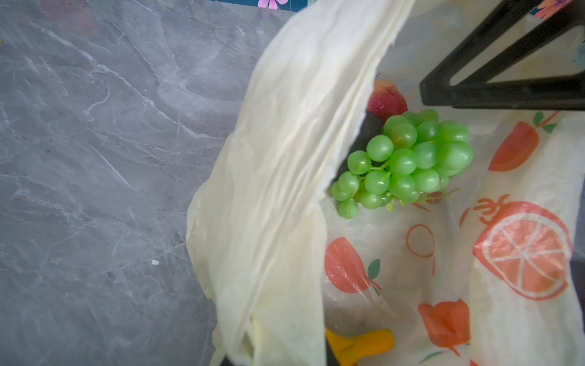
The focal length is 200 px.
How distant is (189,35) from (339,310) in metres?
0.38

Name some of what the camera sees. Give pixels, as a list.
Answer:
- red fruit [386, 99]

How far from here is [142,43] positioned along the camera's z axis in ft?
0.91

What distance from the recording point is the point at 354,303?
0.17 metres

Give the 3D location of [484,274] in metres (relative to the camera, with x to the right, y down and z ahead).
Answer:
(0.119, 0.050, 0.121)

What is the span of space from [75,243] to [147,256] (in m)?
0.06

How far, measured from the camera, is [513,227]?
4.72 inches

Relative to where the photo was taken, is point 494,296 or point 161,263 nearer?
point 494,296

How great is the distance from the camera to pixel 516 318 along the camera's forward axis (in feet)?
0.35

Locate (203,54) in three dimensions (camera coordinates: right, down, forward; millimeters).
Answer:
(-114, -169, 287)

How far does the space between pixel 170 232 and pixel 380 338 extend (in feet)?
0.60

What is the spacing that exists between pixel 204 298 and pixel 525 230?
211mm

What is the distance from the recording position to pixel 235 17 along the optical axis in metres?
0.34

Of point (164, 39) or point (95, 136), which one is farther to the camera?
point (164, 39)

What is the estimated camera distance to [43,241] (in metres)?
0.16

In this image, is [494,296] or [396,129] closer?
[494,296]

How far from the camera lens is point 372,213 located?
0.666 feet

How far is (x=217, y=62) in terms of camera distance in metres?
0.28
